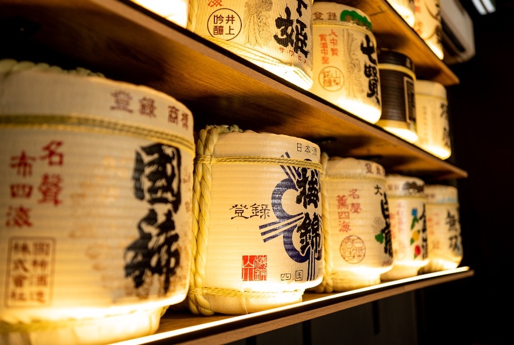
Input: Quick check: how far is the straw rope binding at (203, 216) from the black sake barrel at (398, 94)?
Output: 1.10 m
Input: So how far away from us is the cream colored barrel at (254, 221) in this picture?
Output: 1.34 m
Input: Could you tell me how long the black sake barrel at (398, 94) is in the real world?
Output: 0.32 m
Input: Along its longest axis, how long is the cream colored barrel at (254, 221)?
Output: 0.41 m
